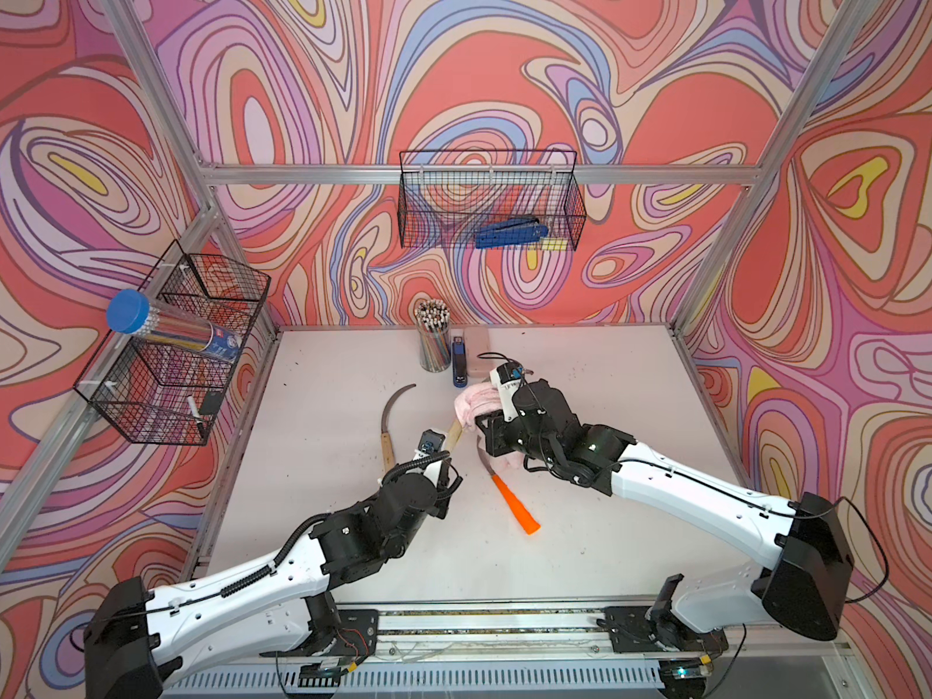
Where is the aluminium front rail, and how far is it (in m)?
(364, 632), 0.743 m
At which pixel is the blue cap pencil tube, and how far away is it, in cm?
(225, 343), 77.5 cm
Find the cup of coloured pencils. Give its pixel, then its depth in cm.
(434, 345), 105.1 cm
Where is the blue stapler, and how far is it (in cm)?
(459, 348), 114.0 cm
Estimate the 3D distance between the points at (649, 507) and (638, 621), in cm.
36.2
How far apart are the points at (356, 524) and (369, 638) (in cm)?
31.1
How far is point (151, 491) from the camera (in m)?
0.790
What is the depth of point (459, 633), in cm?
76.1
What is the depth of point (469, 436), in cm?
79.1
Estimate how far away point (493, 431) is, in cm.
67.4
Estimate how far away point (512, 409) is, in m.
0.718
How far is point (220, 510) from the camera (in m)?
0.912
